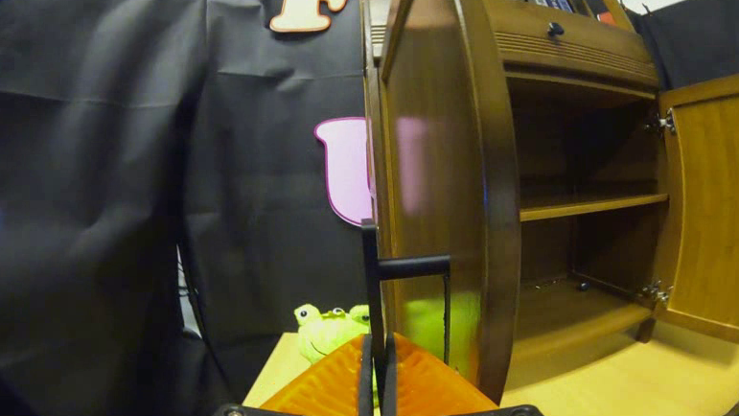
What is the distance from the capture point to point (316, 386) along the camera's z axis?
8.9cm

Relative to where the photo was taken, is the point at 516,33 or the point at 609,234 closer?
the point at 516,33

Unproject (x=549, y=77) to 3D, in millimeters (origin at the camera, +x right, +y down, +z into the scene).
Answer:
(245, -202, 330)

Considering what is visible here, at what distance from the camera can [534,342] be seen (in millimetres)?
461

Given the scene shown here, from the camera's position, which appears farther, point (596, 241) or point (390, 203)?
point (596, 241)

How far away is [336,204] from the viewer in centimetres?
73.1

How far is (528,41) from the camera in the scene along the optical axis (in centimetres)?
32.1

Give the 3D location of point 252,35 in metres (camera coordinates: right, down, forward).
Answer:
(-0.303, -0.492, 0.623)

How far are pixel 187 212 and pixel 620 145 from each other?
0.898m

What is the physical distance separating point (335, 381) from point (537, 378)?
47.7 centimetres

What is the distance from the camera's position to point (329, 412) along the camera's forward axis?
72mm

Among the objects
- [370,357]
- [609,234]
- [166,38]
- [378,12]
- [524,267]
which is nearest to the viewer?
[370,357]

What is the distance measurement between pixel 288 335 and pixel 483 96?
0.785 meters

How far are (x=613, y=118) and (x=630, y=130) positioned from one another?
5.9 cm

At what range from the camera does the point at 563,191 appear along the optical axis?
682 mm

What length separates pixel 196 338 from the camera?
543mm

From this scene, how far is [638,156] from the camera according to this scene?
423 millimetres

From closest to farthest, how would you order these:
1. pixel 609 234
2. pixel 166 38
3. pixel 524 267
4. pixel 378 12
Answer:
pixel 378 12
pixel 166 38
pixel 609 234
pixel 524 267

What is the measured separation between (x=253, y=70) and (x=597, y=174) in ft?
2.835

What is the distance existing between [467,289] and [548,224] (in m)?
0.708

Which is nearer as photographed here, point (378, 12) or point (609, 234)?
point (378, 12)

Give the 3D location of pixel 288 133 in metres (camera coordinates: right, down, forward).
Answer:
(-0.194, -0.198, 0.688)

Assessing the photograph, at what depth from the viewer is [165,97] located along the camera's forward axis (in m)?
0.413
